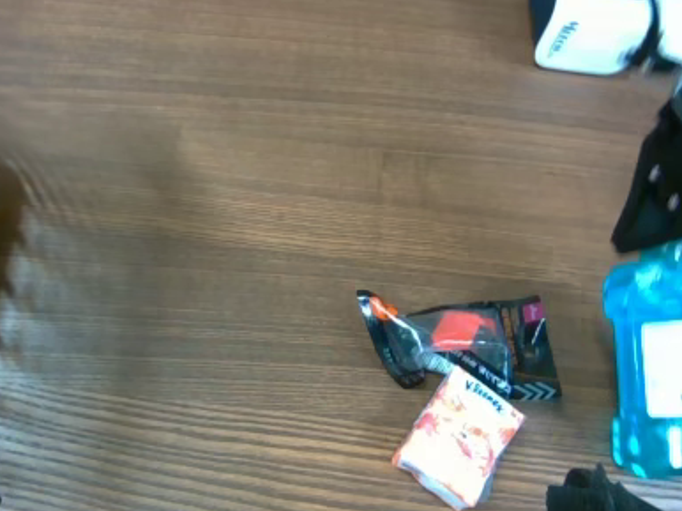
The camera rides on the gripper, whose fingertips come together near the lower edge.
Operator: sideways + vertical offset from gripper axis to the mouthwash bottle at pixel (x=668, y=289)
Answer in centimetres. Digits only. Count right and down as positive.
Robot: 23.9, 7.3
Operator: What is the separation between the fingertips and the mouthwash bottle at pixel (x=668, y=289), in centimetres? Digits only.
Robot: 34.6
